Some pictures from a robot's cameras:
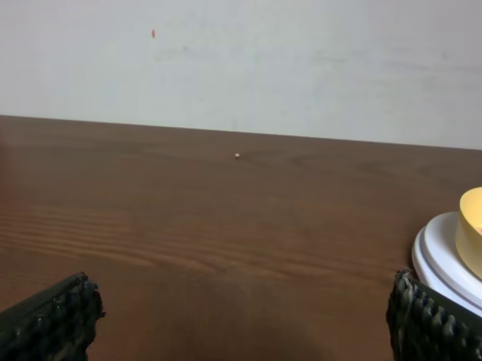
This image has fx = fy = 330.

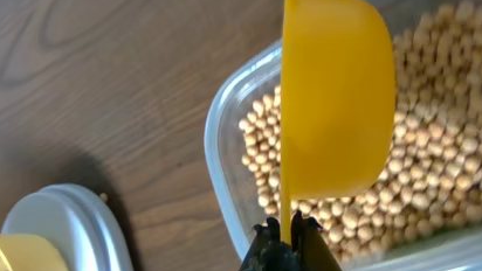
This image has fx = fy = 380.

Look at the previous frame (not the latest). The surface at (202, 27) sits 528 millimeters from the camera.
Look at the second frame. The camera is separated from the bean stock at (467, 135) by 155 millimeters.
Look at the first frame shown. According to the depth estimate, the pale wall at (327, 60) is 534 millimeters from the camera.
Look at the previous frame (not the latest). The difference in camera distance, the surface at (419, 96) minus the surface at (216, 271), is 232 millimeters.
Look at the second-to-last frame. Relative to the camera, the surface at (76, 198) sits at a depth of 416 millimeters.
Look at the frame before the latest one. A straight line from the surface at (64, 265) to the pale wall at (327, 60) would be 472 millimeters long.
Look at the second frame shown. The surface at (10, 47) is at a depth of 446 millimeters.
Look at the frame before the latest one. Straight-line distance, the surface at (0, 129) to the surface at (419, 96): 738 millimeters.
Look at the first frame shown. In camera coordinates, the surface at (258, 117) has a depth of 597 millimeters.
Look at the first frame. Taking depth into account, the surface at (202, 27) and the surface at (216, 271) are 400 millimeters apart.
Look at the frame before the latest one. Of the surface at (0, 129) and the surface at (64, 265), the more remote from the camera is the surface at (0, 129).
